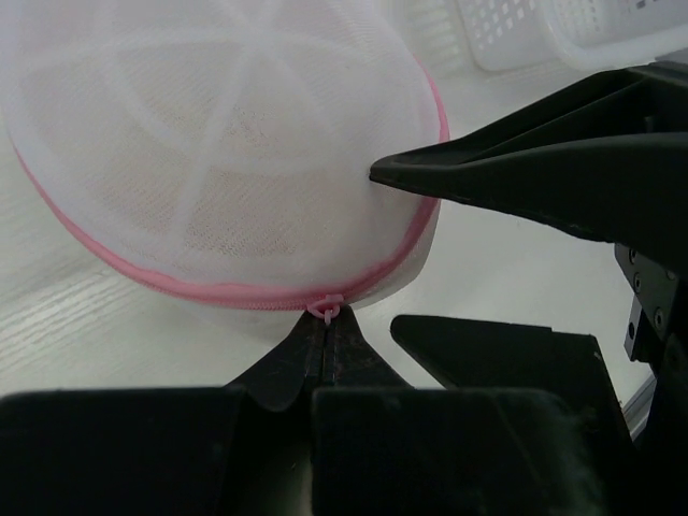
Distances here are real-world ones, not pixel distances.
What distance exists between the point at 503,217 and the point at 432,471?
0.38 metres

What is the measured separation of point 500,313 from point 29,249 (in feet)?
1.15

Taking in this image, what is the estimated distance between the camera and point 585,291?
0.42 metres

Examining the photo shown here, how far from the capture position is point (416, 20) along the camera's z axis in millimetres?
344

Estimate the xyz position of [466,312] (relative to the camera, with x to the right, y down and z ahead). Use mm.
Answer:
(102, 41, 362)

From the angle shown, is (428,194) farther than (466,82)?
No

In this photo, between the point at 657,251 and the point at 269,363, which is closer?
the point at 657,251

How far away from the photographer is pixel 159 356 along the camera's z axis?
0.859 feet

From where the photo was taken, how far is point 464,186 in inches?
4.08

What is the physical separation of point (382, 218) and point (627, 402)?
0.45 metres

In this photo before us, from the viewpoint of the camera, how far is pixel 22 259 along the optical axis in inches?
9.17

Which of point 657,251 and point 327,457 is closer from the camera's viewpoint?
point 327,457

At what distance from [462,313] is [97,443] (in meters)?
0.35

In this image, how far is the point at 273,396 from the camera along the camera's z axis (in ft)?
0.23

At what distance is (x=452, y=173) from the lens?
106 millimetres

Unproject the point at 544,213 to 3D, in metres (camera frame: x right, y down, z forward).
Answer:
(0.040, -0.010, 0.086)

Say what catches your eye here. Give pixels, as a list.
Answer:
- laundry bag (204, 151)
- mesh (231, 210)

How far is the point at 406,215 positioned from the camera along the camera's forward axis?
0.467 ft
